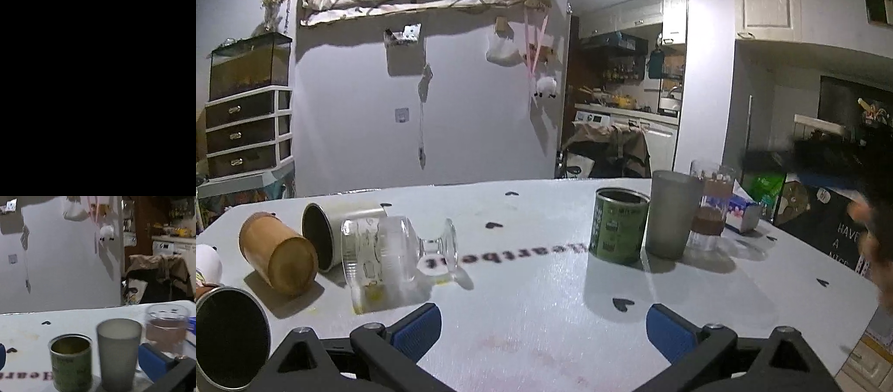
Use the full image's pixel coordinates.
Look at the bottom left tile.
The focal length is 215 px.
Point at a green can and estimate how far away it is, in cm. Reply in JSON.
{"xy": [71, 363], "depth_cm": 31.6}
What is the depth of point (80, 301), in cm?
134.2
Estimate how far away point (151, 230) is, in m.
3.28
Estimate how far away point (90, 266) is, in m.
1.29
